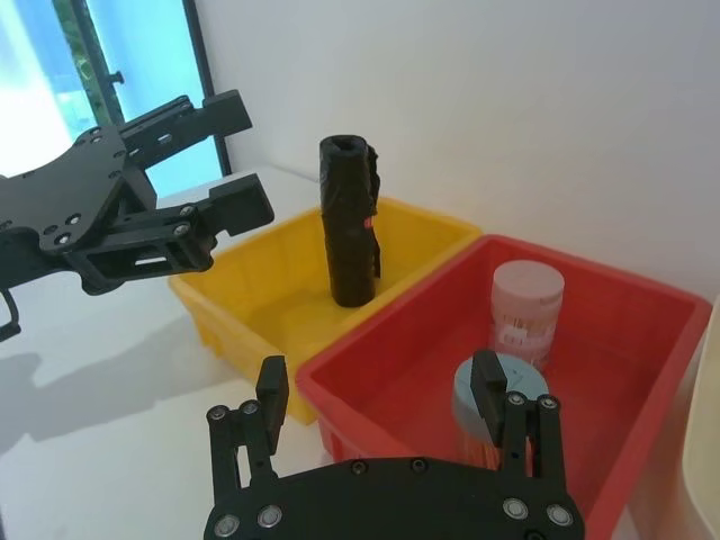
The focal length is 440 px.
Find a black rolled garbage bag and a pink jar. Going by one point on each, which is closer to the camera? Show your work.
Black rolled garbage bag: pixel (345, 219), depth ≈ 39.2 cm
Pink jar: pixel (525, 309), depth ≈ 31.0 cm
Depths: 31.0 < 39.2
Closer: pink jar
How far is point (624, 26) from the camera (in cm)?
33.3
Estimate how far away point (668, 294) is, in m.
0.314
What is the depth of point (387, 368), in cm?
33.9
